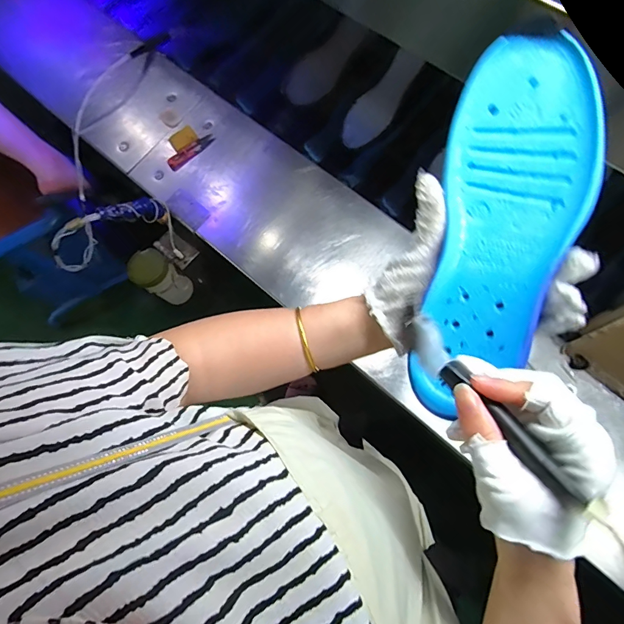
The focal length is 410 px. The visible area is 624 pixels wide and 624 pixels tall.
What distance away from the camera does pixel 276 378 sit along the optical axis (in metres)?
0.369

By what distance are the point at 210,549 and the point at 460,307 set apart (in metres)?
0.224

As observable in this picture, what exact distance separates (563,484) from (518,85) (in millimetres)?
247

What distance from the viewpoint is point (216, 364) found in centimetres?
34.8

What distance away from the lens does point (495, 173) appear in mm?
290

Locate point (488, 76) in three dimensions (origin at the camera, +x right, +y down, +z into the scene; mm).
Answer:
(118, -158, 277)

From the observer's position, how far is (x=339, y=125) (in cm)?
82.6

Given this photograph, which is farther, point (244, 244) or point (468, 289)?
point (244, 244)

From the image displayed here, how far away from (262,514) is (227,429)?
6.8 centimetres

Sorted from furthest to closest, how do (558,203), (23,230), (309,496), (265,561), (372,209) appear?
(23,230) → (372,209) → (558,203) → (309,496) → (265,561)

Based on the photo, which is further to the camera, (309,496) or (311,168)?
(311,168)

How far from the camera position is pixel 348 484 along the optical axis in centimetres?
26.5

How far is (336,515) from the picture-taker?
0.793 feet

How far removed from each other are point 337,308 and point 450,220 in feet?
0.377

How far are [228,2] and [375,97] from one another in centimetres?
56.0

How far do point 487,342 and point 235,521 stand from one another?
0.673ft

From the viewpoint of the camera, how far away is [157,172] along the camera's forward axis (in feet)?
2.626

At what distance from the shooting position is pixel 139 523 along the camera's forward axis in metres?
0.180

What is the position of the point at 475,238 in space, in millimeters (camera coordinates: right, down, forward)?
(117, -53, 296)

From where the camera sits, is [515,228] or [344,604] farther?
[515,228]

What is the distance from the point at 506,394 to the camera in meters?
0.236

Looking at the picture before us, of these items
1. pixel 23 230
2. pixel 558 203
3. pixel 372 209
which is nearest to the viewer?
pixel 558 203

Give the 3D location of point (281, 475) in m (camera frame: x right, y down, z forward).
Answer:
(-0.017, 0.090, 0.227)
